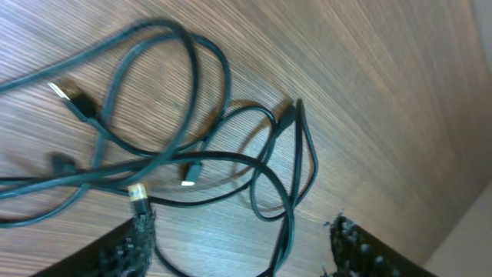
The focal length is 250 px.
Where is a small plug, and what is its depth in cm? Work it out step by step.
Pixel: (81, 104)
Edges: (66, 105), (81, 90)
Size in pixels = sqrt((81 - 66)^2 + (105 - 90)^2) = 21 px
Actual size: about 1.5 cm
Depth = focal length * actual size / size in pixels = 250 * 1.5 / 21 = 17.9 cm
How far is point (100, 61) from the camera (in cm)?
18.1
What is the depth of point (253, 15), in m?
0.217
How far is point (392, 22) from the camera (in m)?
0.294
